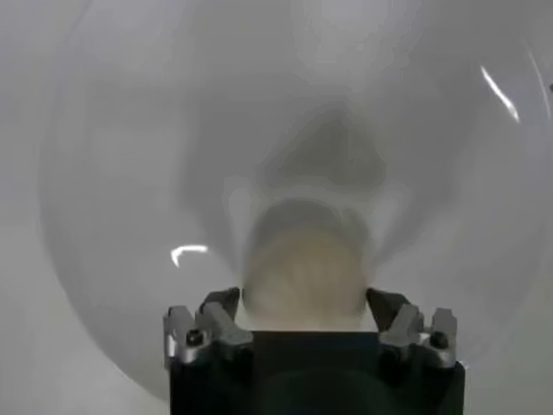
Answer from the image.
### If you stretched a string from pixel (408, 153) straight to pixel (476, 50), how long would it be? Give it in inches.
3.0

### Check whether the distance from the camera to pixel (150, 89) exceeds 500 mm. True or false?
False.

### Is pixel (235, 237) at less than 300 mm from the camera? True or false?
True.

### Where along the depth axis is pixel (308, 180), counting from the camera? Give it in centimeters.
24.2

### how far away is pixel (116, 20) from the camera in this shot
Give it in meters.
0.214

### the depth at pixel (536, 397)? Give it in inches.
10.6

